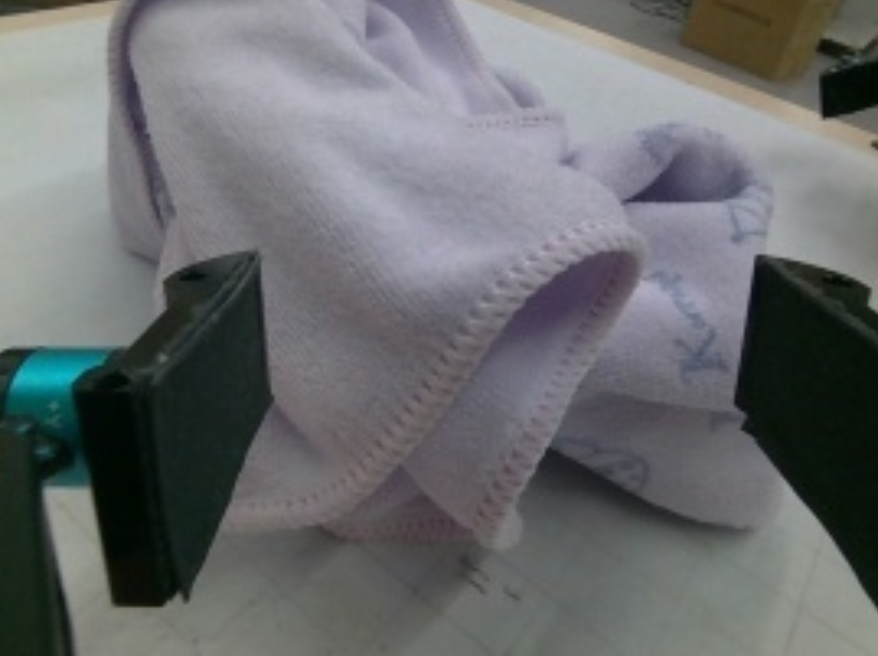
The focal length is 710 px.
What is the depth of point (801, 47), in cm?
261.9
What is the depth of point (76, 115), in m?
0.300
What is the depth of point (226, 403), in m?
0.083
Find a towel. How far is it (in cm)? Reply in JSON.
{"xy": [461, 314], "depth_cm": 10.0}
